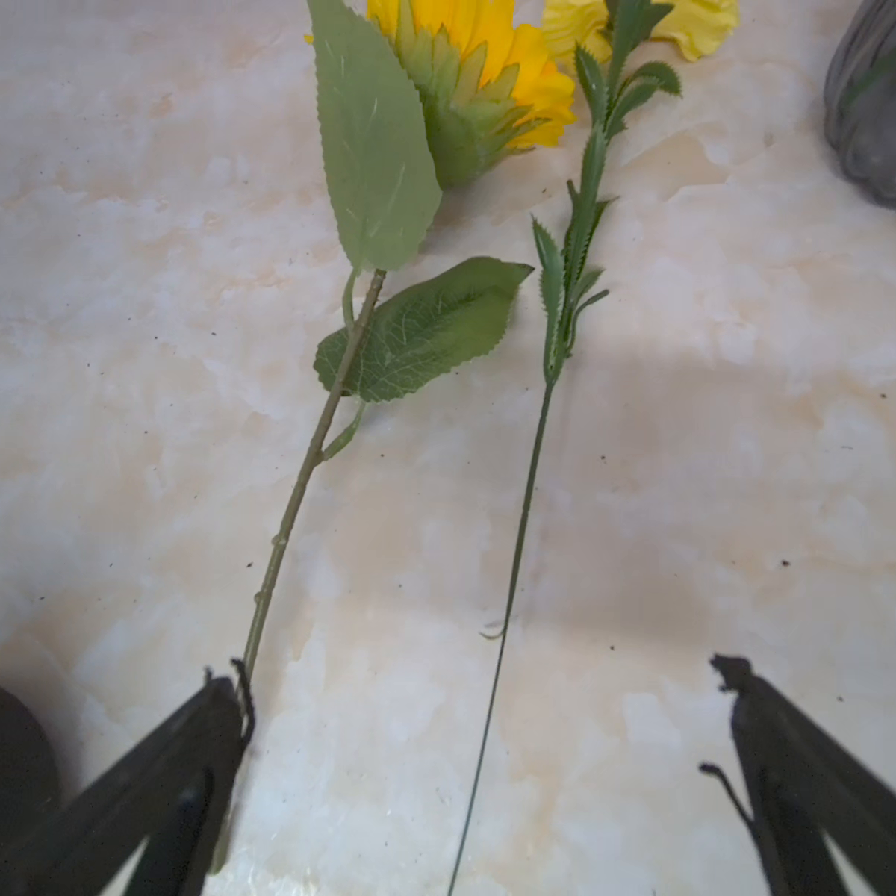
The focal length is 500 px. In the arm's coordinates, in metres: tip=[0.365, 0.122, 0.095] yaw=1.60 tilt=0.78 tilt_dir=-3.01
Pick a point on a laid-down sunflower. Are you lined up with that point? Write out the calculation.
Laid-down sunflower: pixel (505, 69)
Going straight down, the gripper lands at: (513, 664)
Error right in the picture ≈ 0.003 m
Error up in the picture ≈ 0.185 m
Picture right, in the arm's axes = (cos(yaw), sin(yaw)) = (cos(1.60), sin(1.60)) = (-0.029, 1.000)
Picture up, in the arm's axes = (-sin(yaw), cos(yaw)) = (-1.000, -0.029)
Move = error right × picture right + error up × picture up = 0.003 × (-0.029, 1.000) + 0.185 × (-1.000, -0.029) = (-0.185, -0.002) m
Goal = tip + move = (0.365, 0.122) + (-0.185, -0.002) = (0.180, 0.120) m
Length of the move = √((-0.185)² + (-0.002)²) = 0.185 m
Lined up (within 0.02 m)? 0.185 ≥ 0.02, so no
